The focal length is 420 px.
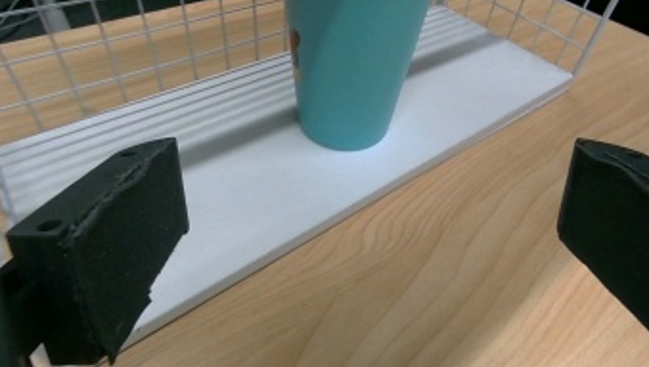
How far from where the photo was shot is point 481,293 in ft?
0.70

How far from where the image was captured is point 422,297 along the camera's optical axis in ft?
0.69

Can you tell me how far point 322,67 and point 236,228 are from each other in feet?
0.31

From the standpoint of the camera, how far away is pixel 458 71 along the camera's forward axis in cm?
32.8

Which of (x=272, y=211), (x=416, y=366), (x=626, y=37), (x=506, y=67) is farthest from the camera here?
(x=626, y=37)

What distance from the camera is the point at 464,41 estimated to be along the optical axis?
36.6cm

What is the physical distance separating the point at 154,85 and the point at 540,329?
0.976ft

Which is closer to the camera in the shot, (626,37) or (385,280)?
(385,280)

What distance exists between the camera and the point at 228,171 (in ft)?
0.80

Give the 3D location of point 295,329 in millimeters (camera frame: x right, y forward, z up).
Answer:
(-13, 196, -68)

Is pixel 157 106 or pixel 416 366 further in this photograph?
pixel 157 106

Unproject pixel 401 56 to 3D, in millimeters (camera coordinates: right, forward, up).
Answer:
(39, 210, 66)

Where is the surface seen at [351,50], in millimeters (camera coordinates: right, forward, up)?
(13, 200, 65)

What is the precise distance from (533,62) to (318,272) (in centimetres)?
27.4

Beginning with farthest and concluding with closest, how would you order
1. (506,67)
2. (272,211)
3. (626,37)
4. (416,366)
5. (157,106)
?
(626,37) > (506,67) > (157,106) > (272,211) > (416,366)

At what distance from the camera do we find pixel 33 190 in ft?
0.77

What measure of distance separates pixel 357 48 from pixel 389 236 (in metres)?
0.10

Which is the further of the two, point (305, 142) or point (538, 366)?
point (305, 142)

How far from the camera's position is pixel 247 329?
195 millimetres

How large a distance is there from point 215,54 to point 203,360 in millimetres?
250

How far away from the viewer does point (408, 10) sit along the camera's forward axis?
0.19 m

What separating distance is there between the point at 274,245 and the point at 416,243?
7.9 cm

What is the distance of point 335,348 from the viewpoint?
0.19 metres
